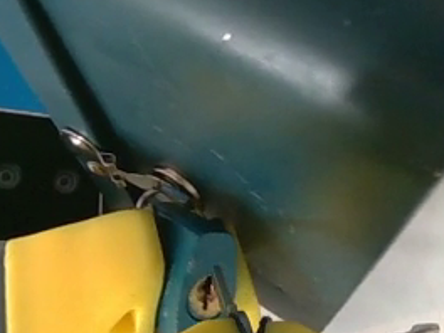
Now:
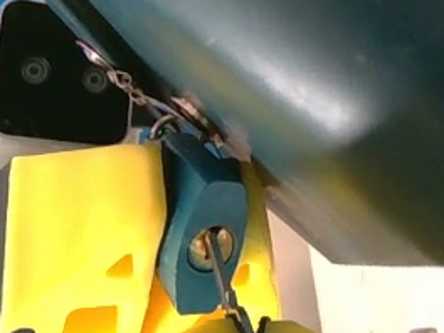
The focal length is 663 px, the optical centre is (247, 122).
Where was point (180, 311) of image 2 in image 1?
out of view
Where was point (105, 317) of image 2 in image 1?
out of view
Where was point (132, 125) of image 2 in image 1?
hidden
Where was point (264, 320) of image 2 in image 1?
on the gripper
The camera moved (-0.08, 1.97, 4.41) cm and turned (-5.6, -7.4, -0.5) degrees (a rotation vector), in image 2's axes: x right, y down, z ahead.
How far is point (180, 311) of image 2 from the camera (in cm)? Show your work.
Match in image 1: out of view, so can't triangulate
Depth ≈ 11.4 cm
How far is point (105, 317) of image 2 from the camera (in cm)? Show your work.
Match in image 1: out of view, so can't triangulate
Depth ≈ 12.0 cm
